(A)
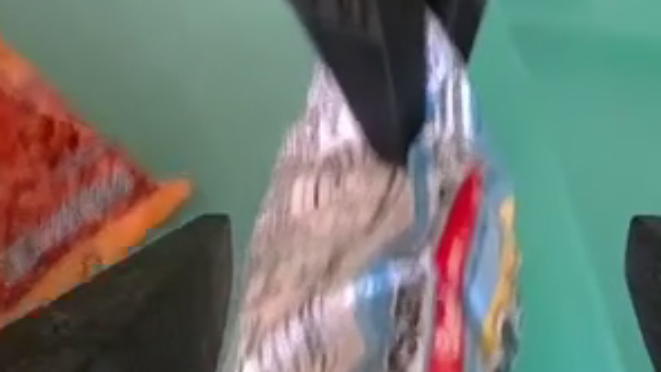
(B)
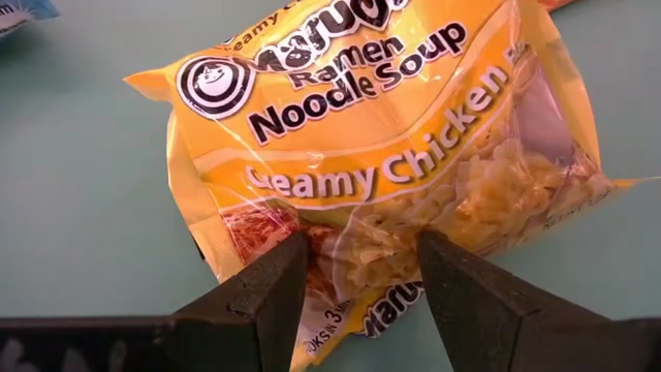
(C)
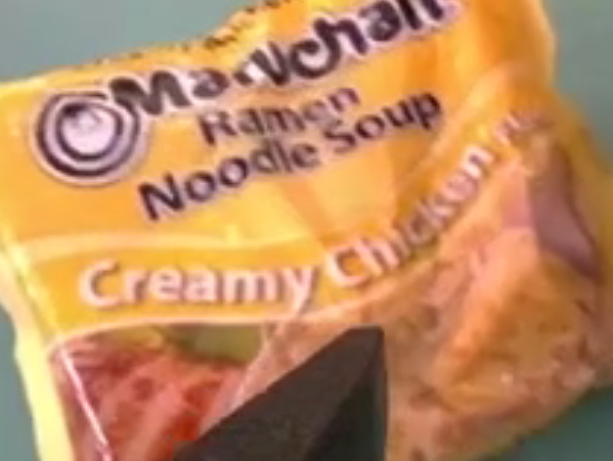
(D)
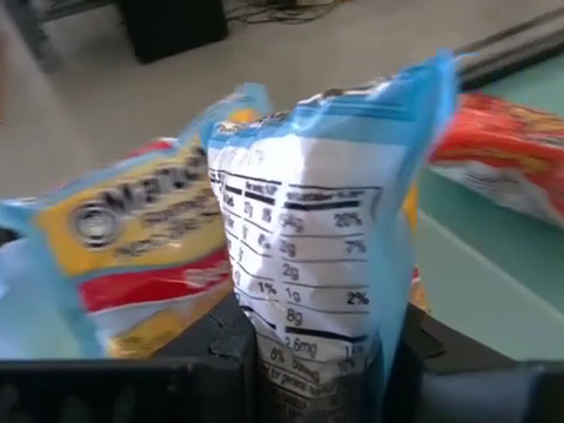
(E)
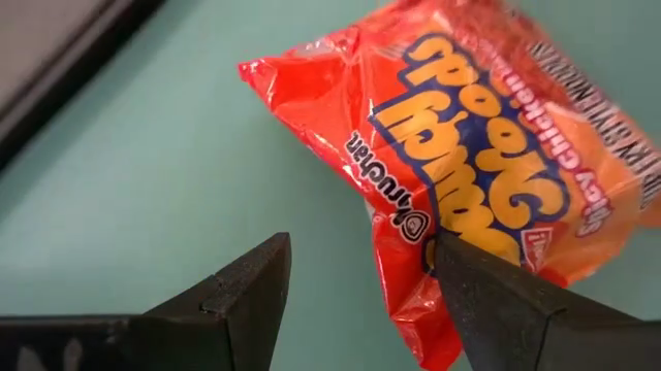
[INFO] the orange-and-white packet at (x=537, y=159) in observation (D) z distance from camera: 20.1 centimetres.
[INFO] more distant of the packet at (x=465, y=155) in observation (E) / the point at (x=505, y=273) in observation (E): The packet at (x=465, y=155) in observation (E).
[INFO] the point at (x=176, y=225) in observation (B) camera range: 14.5 centimetres.
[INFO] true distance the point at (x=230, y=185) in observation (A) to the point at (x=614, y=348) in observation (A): 11.8 centimetres.
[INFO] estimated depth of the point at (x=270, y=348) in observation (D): 6.9 centimetres.
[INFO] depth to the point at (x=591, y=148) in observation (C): 20.7 centimetres.
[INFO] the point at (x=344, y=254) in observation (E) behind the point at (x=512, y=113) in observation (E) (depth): 4.0 centimetres.
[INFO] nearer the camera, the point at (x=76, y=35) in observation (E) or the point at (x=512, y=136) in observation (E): The point at (x=512, y=136) in observation (E).
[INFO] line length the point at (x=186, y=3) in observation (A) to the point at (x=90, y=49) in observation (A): 3.9 centimetres.
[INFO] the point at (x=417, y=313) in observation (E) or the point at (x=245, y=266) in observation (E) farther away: The point at (x=417, y=313) in observation (E).
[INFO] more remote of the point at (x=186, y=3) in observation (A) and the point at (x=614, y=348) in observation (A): The point at (x=186, y=3) in observation (A).
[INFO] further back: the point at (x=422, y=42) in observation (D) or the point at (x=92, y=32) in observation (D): The point at (x=92, y=32) in observation (D).
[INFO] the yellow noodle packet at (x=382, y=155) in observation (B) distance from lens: 8.8 centimetres.
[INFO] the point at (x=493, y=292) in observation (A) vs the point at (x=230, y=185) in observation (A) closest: The point at (x=493, y=292) in observation (A).
